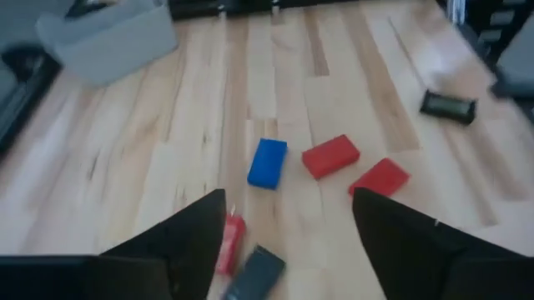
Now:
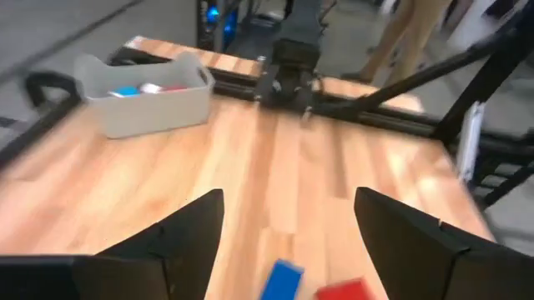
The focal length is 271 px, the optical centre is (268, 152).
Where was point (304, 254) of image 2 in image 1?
[287, 131]
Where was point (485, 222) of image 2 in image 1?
[479, 57]
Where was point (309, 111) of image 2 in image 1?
[276, 4]
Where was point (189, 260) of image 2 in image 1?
on the gripper
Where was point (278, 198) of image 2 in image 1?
[257, 92]
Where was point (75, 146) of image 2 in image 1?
[67, 101]
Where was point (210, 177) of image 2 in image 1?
[190, 91]
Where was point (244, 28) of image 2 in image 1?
out of view
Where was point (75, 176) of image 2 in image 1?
[75, 124]
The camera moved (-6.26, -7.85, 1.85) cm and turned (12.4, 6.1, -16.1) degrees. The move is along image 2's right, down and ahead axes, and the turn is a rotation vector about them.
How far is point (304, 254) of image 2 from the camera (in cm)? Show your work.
Match in image 1: (287, 131)
Lens distortion: small
Without the rotation = (287, 131) rotated by (-12.4, -6.1, 16.1) degrees = (255, 191)
Parallax in y = 191 − 254 = -63 px
Pixels from centre = 191 − 152 = 39 px
Depth = (focal length × move down − pixels from centre × move ahead) ÷ parallax = (271 × (-7.85) − 39 × 1.85) ÷ (-63) = (-2127.35 − 72.15) ÷ (-63) = -2199.5 ÷ (-63) = 34.9 cm
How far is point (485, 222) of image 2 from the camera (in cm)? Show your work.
Match in image 1: (479, 57)
Lens distortion: small
Without the rotation = (479, 57) rotated by (-12.4, -6.1, 16.1) degrees = (440, 174)
Parallax in y = 174 − 222 = -48 px
Pixels from centre = 174 − 152 = 22 px
Depth = (focal length × move down − pixels from centre × move ahead) ÷ parallax = (271 × (-7.85) − 22 × 1.85) ÷ (-48) = (-2127.35 − 40.7) ÷ (-48) = -2168.05 ÷ (-48) = 45.2 cm
